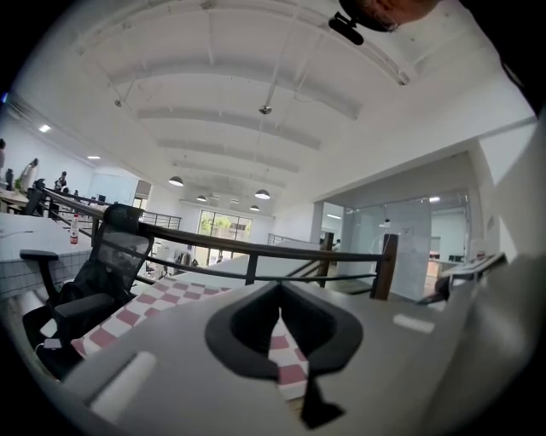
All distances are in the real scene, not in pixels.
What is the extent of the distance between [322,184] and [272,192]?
3140 millimetres

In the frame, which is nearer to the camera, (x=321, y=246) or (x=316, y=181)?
(x=321, y=246)

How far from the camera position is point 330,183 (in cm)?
265.0

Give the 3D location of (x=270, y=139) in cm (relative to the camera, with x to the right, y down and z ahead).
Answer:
(-13.3, -215.1, 319.1)

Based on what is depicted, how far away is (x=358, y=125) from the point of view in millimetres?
1831

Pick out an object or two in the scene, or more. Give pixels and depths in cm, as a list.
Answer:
- checked cloth (171,297): 42.9 cm

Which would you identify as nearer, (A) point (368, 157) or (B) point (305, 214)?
(A) point (368, 157)

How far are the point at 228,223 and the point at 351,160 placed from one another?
5.09 m

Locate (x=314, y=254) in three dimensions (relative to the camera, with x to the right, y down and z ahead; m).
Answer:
(0.299, 0.277, 0.934)

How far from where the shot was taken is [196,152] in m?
3.75

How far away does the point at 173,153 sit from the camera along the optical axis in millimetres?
3689

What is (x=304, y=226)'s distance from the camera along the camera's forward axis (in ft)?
12.88

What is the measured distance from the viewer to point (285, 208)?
17.274 feet

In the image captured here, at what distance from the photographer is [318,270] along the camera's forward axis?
261.4cm

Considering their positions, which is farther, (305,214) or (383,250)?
(305,214)

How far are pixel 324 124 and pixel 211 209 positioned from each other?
535.2cm

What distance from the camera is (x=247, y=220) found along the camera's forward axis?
222.40 inches

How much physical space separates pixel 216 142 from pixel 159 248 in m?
5.08
